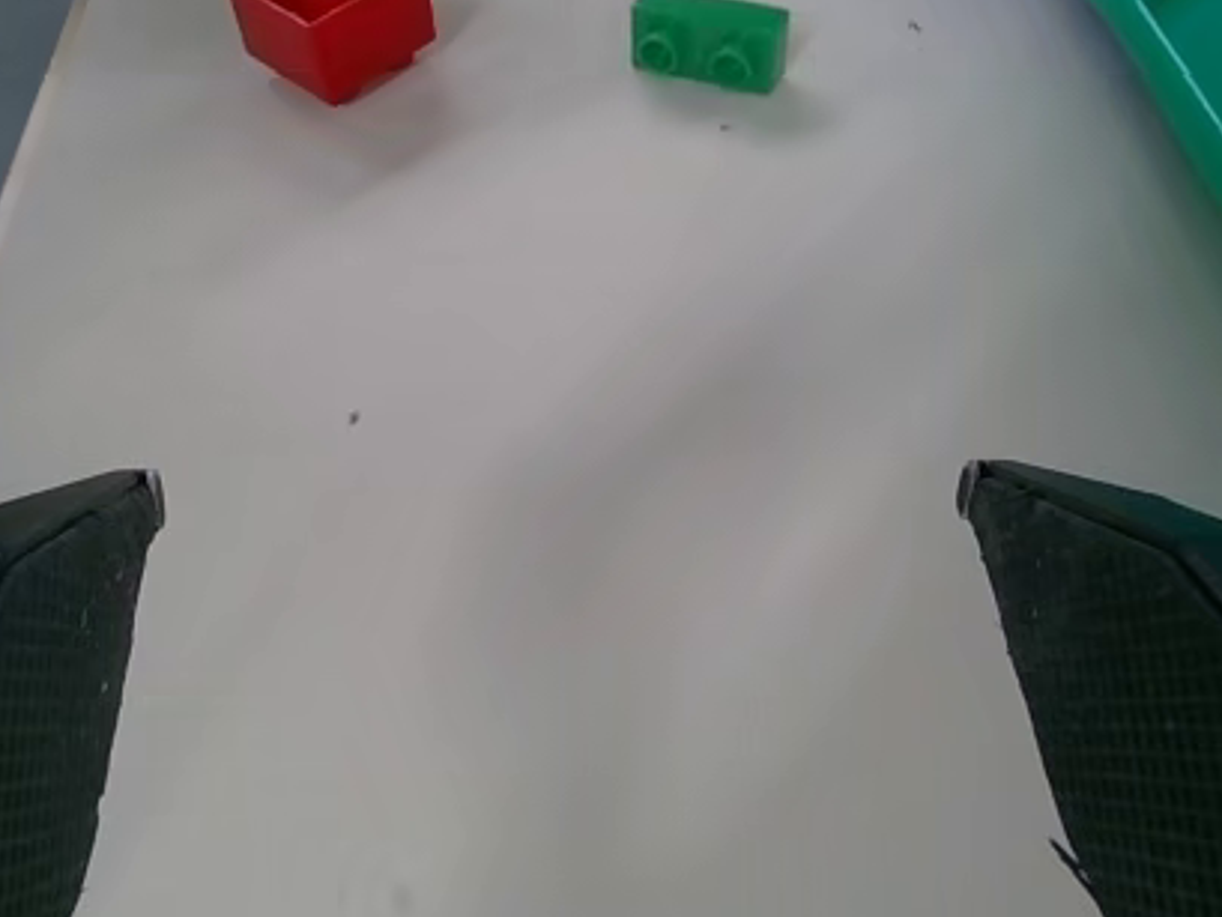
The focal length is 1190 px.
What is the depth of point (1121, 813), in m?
0.08
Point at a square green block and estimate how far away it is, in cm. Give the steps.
Pixel: (724, 43)
Edges: (633, 25), (783, 53)
Span in the image = √((783 − 633)² + (53 − 25)²) = 153 px
Real span ≈ 3.2 cm
Distance = focal length × real span / span in the image = 1190 × 3.2 / 153 = 24.9 cm
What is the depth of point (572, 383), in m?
0.21
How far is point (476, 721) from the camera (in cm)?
17.2
